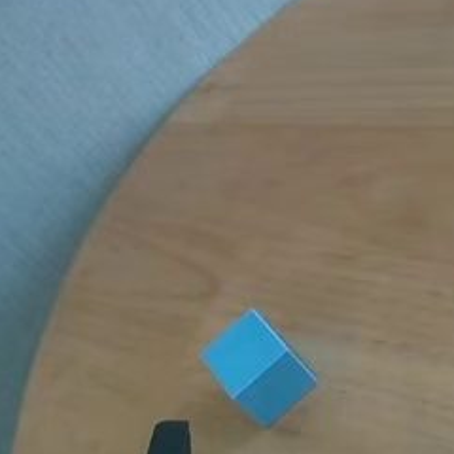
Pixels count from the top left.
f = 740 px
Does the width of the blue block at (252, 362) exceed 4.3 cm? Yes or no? No.
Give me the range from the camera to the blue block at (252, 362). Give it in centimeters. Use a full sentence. From where the picture was taken, the blue block at (252, 362) is about 29.6 cm away.
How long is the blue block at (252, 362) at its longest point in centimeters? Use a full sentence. At full length, the blue block at (252, 362) measures close to 4.3 cm.
